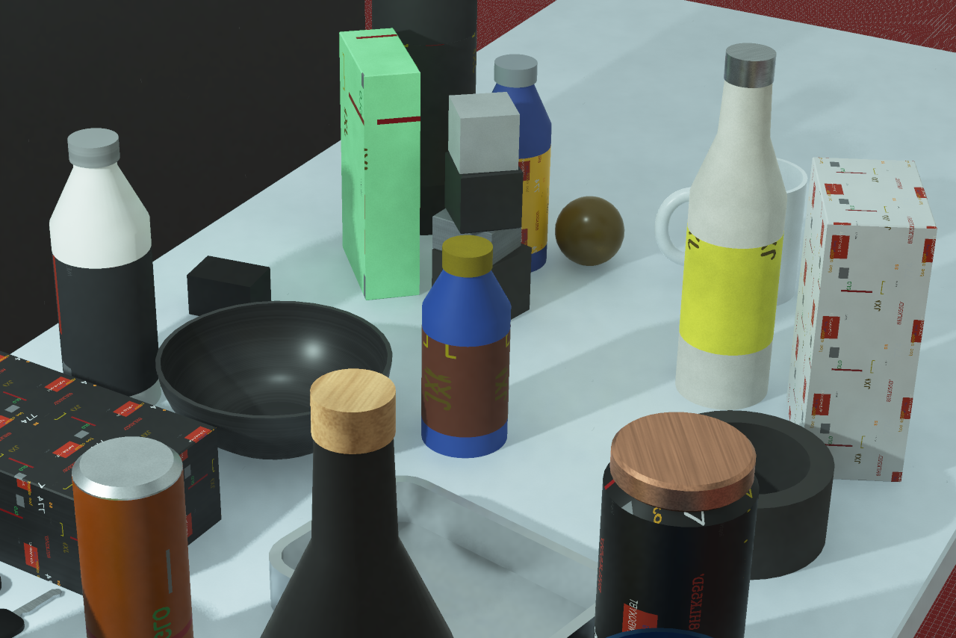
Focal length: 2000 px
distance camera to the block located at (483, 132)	1.3 m
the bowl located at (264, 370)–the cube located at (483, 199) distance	0.2 m
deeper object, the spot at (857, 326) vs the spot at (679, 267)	the spot at (679, 267)
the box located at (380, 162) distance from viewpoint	1.3 m
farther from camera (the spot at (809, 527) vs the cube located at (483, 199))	the cube located at (483, 199)
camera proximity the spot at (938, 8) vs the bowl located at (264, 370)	the bowl located at (264, 370)
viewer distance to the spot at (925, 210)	1.1 m
